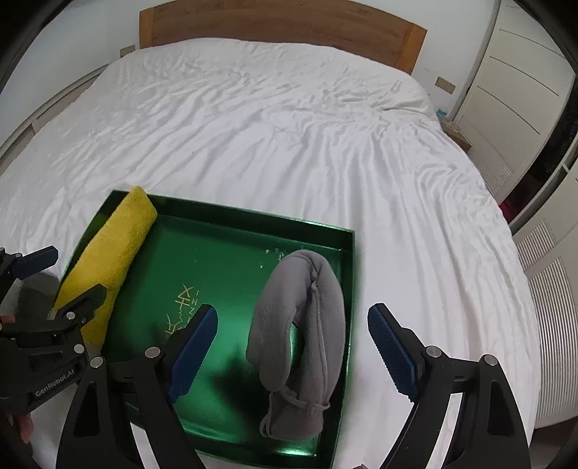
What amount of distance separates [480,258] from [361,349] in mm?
230

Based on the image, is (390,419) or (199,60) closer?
(390,419)

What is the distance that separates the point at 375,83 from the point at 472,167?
44.3 centimetres

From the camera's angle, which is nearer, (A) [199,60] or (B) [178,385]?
(B) [178,385]

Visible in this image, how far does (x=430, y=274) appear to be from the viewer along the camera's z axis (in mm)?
203

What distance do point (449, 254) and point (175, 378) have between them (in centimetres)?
28.7

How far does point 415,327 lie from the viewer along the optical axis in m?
0.169

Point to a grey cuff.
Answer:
(328,337)

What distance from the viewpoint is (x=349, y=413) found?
123mm

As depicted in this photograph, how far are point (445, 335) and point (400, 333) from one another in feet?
0.467

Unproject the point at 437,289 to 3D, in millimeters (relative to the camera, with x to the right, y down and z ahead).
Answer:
(152, 49, 194)

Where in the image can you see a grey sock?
(303,331)

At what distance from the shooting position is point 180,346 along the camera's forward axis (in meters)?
0.073

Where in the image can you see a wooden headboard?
(282, 21)

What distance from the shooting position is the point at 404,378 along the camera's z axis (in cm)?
6.6

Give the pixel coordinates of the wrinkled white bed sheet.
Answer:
(289, 119)

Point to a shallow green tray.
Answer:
(231, 252)

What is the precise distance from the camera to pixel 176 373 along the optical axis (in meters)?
0.062

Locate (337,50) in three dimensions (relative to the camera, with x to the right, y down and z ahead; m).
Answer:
(0.193, -0.766, 0.643)

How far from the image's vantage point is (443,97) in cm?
106.8

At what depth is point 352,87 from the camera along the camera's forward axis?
604mm

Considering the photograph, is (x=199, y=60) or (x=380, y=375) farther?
(x=199, y=60)
